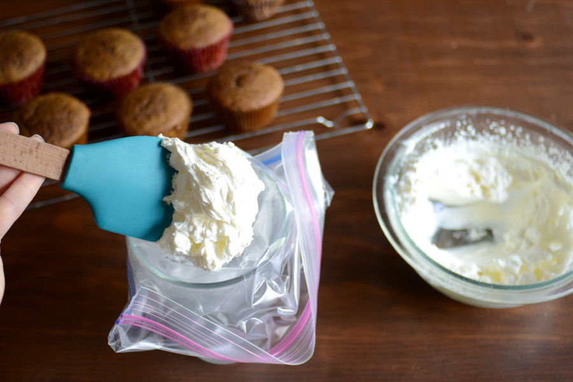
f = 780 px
[request] Can you tell whether the spatula head at <123, 184> is broader than 0.1 metres? Answer in JSON.
[reply] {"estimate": false}
[request] From the image, estimate how long the cupcake at <55, 119> really is. Report lengths in m. Answer in JSON.
[reply] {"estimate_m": 0.067}
[request] Tell me: the spatula head at <123, 184> or the cupcake at <55, 119>, which is nearer the camera? Answer in JSON.
[reply] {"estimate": "spatula head"}
[request] How far does the camera sit from the plastic zip-top bag at <246, 284> (m)? Answer in JSON.
[reply] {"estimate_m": 0.531}
[request] So how far away from us is the red cupcake liner at <116, 83> in this picture (m)? Answer in JSON.
[reply] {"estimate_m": 0.749}
